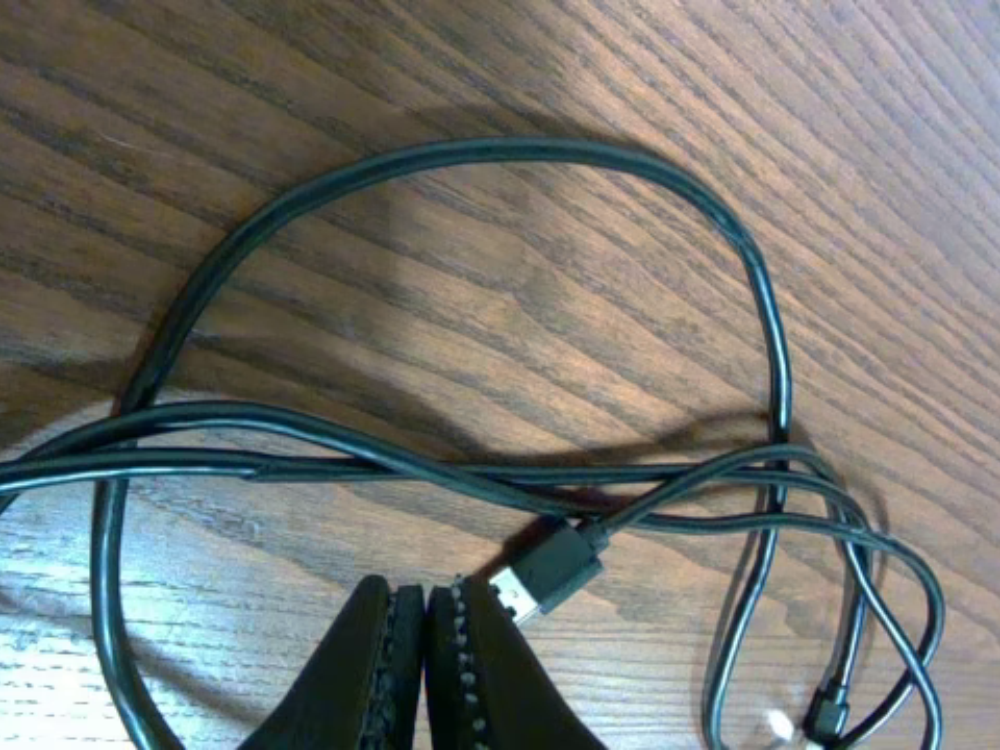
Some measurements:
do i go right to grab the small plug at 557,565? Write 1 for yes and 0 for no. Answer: 1
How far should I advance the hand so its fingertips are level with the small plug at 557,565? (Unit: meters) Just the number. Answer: 0.051
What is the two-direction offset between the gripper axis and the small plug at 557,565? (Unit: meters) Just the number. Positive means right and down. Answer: (0.031, 0.037)
